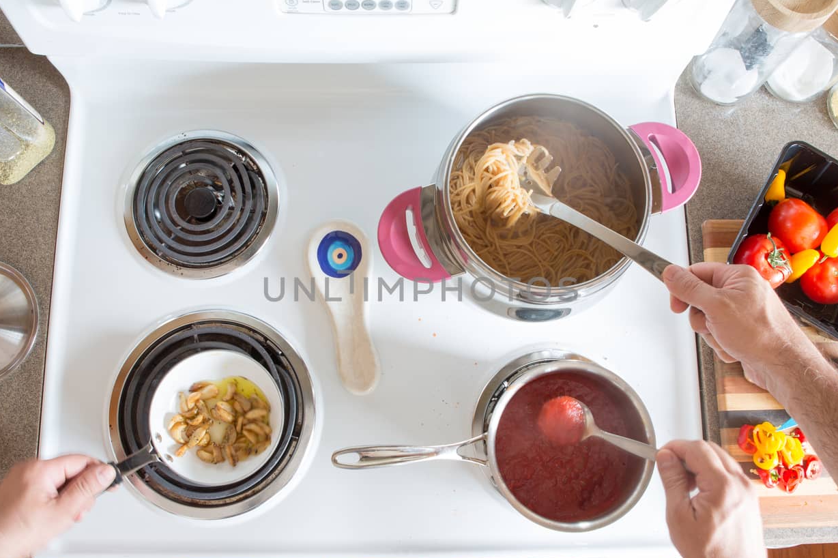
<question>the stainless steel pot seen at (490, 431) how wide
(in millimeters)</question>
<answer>154 mm</answer>
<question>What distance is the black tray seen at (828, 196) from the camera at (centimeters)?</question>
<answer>87.0 cm</answer>
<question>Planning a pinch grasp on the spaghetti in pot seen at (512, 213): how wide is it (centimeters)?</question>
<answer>20.4 cm</answer>
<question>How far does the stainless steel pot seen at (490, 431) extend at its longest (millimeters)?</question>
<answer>313 mm</answer>
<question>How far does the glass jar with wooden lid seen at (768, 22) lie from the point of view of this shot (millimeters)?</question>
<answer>799 mm</answer>
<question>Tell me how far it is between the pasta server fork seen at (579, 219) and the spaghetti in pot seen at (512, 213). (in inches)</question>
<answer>2.7 in</answer>
